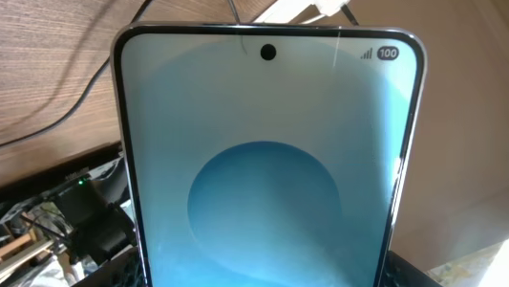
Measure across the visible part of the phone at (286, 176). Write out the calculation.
Real size ≈ 6.9 cm
Edges: (129, 174), (402, 179)
Size in the image = √((402 - 129)² + (179 - 174)²) = 273 px
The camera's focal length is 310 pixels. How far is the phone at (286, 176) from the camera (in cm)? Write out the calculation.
Distance = focal length · real size / size in the image = 310 · 6.9 / 273 = 7.8 cm
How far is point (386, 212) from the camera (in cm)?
8.2
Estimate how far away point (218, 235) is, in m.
0.085
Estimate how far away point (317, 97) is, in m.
0.072
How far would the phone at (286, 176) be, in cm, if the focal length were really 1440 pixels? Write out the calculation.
Distance = focal length · real size / size in the image = 1440 · 6.9 / 273 = 36.4 cm
